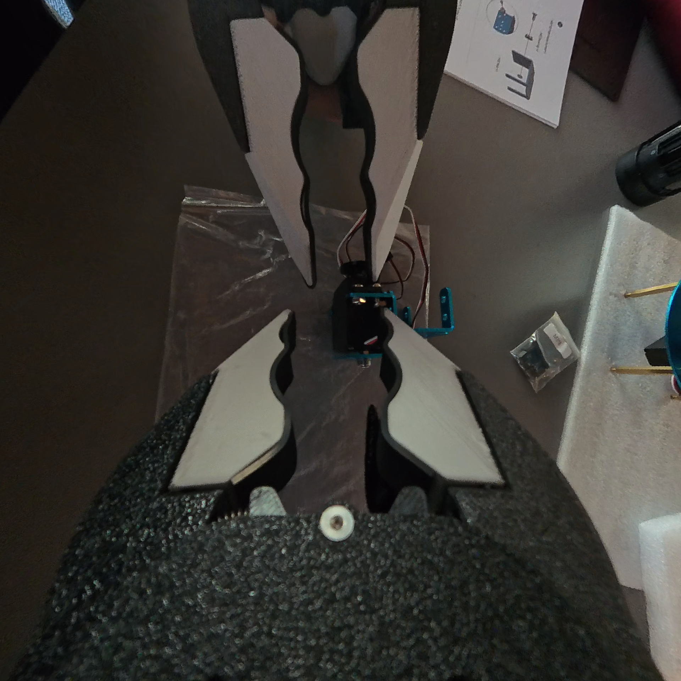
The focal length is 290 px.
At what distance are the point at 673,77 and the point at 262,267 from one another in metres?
0.475

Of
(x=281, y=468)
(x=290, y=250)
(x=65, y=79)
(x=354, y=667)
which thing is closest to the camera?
(x=354, y=667)

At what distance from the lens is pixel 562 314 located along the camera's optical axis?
245mm

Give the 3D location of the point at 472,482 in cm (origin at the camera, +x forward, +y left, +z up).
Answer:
(6.2, -2.9, -3.1)

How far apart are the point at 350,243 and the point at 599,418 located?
25.0 cm

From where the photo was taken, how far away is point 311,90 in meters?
0.149

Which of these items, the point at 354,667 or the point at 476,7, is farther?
the point at 476,7

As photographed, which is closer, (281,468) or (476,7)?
(281,468)

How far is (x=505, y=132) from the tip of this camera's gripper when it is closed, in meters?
0.242

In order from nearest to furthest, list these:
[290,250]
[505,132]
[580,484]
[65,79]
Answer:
[290,250]
[65,79]
[580,484]
[505,132]

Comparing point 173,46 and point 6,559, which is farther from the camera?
point 173,46

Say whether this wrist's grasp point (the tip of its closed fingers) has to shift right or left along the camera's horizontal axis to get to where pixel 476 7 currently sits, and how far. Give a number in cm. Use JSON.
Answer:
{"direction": "right", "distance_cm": 12.1}

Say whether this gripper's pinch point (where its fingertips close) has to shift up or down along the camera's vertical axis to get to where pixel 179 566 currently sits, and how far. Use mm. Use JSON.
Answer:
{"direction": "down", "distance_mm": 52}

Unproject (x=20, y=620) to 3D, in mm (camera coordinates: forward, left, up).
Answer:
(147, 165, -145)

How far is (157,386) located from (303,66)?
0.175 metres

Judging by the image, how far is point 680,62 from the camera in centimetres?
28.8

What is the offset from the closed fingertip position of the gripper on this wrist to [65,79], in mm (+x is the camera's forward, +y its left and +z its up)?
(25, 170, 146)

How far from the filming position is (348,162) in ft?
0.704

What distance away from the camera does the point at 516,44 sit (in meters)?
0.260

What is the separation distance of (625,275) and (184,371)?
0.372 m

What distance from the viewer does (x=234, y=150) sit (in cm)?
19.7

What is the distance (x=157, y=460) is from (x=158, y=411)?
125 mm

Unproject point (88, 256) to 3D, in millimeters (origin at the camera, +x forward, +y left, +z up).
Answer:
(171, 151, 50)

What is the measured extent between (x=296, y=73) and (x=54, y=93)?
0.583ft

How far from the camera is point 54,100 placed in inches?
6.88

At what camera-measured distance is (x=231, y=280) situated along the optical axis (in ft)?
0.616

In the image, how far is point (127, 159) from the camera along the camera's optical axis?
0.594 feet
